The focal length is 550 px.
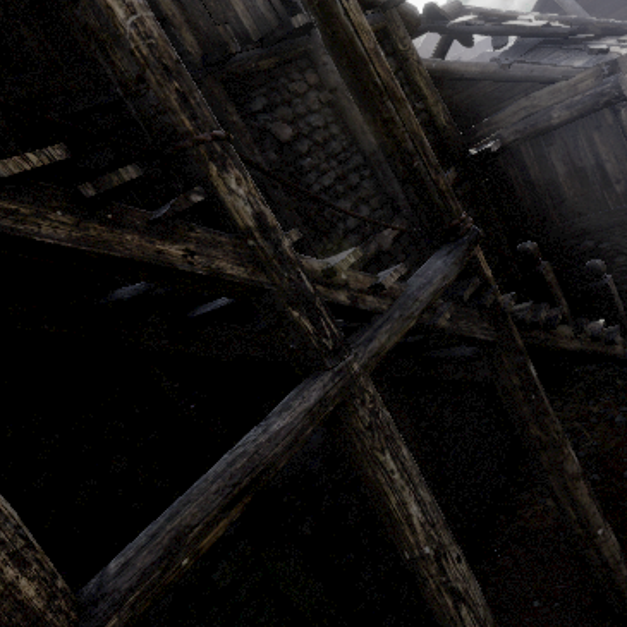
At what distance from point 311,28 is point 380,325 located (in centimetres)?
539

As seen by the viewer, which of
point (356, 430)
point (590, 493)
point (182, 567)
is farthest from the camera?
point (590, 493)

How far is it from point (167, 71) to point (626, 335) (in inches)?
304

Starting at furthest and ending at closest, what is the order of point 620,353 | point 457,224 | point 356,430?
point 620,353, point 457,224, point 356,430

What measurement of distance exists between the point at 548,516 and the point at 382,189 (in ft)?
18.3

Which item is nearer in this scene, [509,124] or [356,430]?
[356,430]

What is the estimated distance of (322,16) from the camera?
4847 millimetres

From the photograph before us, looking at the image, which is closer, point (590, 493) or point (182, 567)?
point (182, 567)

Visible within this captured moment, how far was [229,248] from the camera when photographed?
3.41 metres

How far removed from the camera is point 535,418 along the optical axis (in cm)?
569

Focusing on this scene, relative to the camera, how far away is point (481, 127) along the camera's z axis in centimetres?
1296

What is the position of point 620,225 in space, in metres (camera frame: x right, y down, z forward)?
(6.64, -1.87, 11.88)

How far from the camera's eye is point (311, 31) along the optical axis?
311 inches

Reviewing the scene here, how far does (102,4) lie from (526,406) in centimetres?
500

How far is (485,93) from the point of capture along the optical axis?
12.6 meters

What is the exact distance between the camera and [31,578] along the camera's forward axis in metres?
2.21

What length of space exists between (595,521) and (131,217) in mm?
5812

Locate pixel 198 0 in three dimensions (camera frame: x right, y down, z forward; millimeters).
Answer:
(-1364, -3713, 6765)

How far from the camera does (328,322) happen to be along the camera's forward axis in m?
3.73

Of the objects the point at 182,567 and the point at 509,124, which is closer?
the point at 182,567

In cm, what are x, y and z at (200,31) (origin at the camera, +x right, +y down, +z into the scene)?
(-133, -331, 667)

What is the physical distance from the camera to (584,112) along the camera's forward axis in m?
11.5

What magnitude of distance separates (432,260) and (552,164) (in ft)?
29.1
